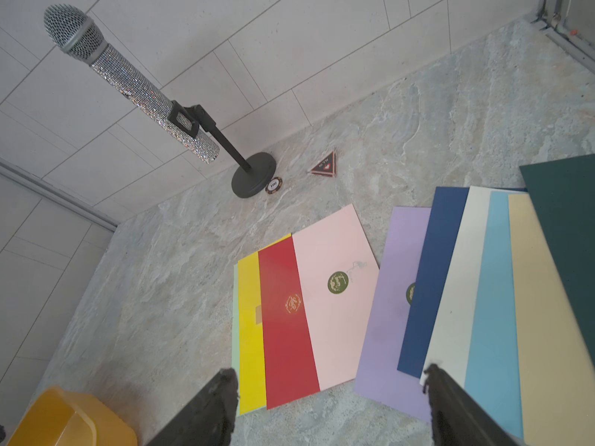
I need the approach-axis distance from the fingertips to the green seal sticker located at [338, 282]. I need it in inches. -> 8.4
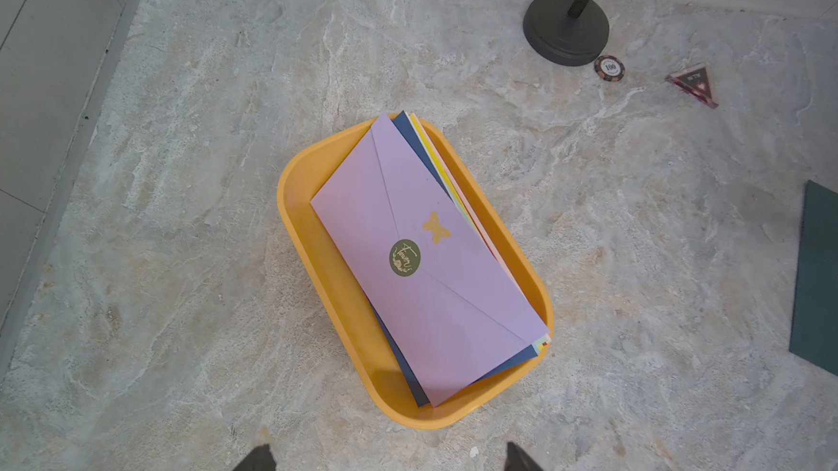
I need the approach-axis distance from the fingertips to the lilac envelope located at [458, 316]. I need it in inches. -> 5.8
